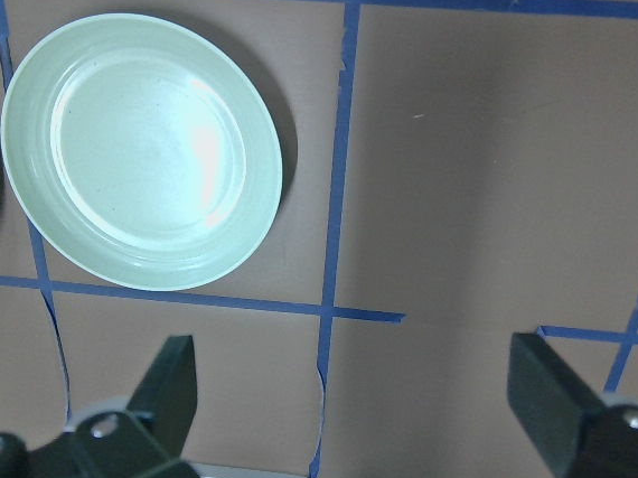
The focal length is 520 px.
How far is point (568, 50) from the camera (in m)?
0.331
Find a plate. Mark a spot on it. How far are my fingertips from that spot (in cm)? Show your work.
Where the fingertips would meet: at (350, 346), depth ≈ 15.9 cm
Plate: at (141, 147), depth ≈ 37.7 cm
Forward = object depth − fingertip depth = 37.7 − 15.9 = 21.8 cm
Right of the fingertips ≈ -13.5 cm
Down from the fingertips ≈ -9.0 cm
Total distance = √(forward² + right² + down²) = √(21.8² + (-13.5)² + (-9.0)²) = 27.2 cm
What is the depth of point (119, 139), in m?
0.376
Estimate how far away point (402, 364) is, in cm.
44.2
